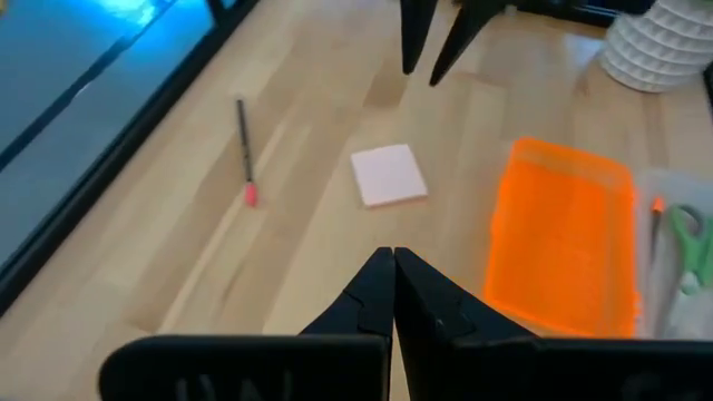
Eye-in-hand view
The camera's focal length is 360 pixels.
**What's the distance to the thin pencil near (244,145) from the camera position? In mm, please. (Use 'absent' if it's out of view.)**
452

